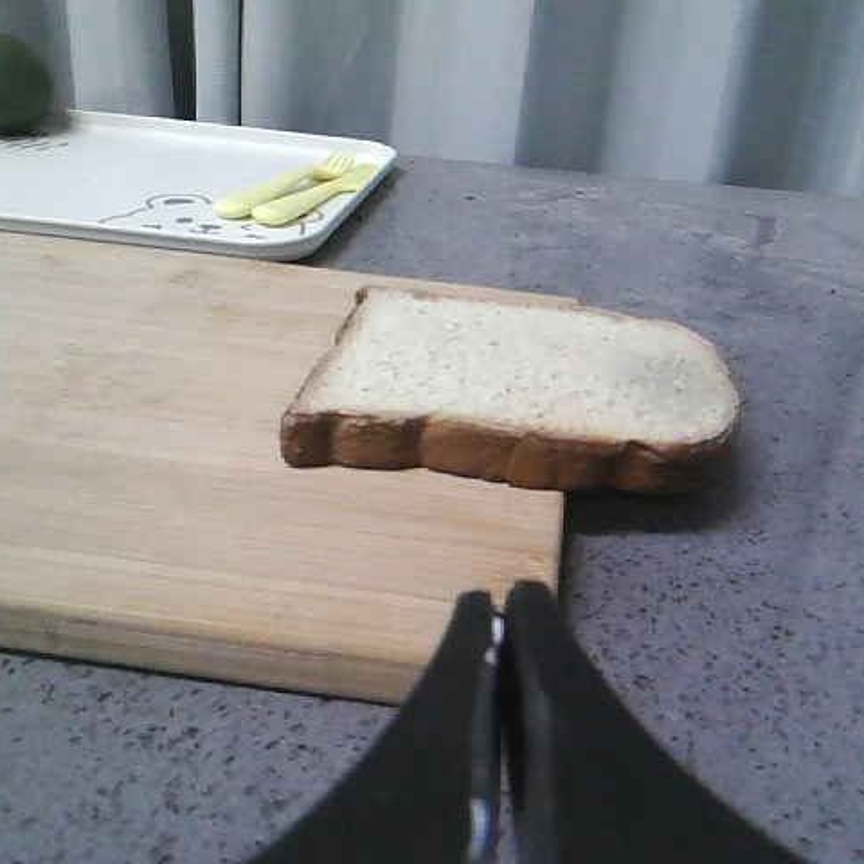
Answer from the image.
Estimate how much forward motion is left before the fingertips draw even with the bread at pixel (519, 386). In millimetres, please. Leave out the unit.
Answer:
173
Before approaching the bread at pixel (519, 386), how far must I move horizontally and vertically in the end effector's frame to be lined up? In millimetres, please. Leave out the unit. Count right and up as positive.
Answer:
(4, -22)
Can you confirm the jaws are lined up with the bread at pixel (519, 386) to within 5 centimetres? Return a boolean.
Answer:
True
